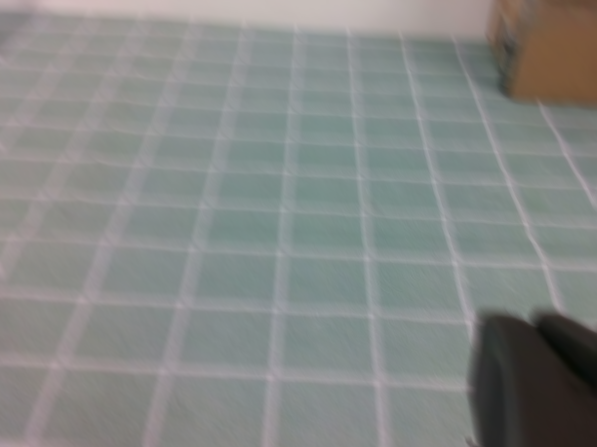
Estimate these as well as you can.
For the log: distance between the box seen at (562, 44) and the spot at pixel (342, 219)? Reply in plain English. From the box seen at (562, 44) to the spot at pixel (342, 219) it is 235 millimetres.
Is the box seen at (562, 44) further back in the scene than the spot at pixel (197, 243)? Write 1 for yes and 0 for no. 1
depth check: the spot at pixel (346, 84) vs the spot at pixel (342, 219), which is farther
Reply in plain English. Of the spot at pixel (346, 84) and the spot at pixel (342, 219), the more remote from the camera is the spot at pixel (346, 84).
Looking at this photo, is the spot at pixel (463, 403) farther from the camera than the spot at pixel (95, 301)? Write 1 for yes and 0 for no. 0
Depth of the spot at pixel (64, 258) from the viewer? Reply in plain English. The distance between the camera and the spot at pixel (64, 258) comes out to 338 millimetres.
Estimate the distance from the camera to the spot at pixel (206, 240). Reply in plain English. Along the camera's viewing axis, the spot at pixel (206, 240) is 352 millimetres out.
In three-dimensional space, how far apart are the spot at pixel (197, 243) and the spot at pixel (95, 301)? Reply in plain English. The segment joining the spot at pixel (197, 243) and the spot at pixel (95, 301) has a length of 67 millimetres.
